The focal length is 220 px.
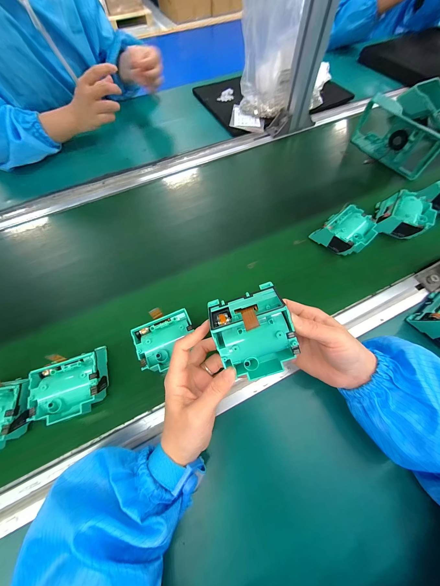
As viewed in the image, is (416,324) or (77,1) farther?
(77,1)

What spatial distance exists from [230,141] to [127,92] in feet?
1.093

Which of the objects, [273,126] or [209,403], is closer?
[209,403]

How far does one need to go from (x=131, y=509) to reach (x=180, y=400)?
86mm

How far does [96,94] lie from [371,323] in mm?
631

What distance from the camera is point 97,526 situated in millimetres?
171

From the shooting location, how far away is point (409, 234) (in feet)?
1.214

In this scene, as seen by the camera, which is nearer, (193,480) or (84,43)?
(193,480)

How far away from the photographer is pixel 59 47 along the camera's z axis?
482 millimetres

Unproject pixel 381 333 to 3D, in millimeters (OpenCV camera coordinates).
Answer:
(230, 57, 319)

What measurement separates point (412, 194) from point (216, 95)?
53.1 cm

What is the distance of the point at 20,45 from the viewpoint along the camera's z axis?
0.433m

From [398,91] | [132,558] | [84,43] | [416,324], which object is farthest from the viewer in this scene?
[398,91]

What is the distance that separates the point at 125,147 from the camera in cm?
52.9

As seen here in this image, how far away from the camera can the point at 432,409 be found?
7.72 inches

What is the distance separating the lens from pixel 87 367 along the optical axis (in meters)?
0.270

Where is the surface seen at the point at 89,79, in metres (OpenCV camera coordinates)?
(-0.244, -0.401, 0.419)

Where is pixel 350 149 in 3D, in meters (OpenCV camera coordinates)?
(0.288, -0.318, 0.497)

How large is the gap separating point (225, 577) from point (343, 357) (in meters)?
0.440

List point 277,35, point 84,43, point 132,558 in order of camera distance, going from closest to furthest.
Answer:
1. point 132,558
2. point 277,35
3. point 84,43

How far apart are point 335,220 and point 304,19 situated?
1.184ft

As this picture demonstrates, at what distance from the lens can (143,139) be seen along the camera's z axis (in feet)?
1.755

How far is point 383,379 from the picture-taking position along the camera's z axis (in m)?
0.219
